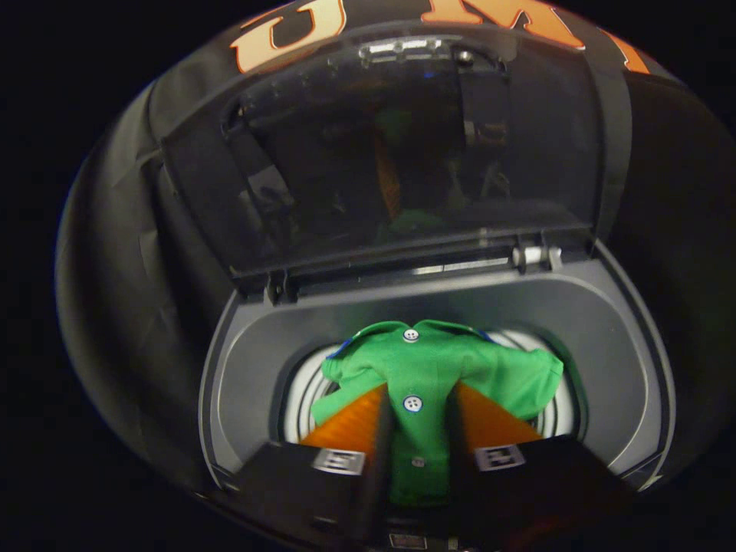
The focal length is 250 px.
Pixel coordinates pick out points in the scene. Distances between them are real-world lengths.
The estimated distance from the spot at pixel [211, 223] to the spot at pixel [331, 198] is 6.3 inches.
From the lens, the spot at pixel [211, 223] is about 9.6 inches away.
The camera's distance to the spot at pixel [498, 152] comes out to 6.1 inches.
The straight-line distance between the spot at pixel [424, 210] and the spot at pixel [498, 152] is 3.5 inches.
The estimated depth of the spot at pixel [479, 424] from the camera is 3.3 inches.
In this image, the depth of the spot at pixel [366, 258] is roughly 9.5 inches.
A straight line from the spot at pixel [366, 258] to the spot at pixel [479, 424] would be 7.5 inches long.
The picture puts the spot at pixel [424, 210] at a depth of 8.1 inches.
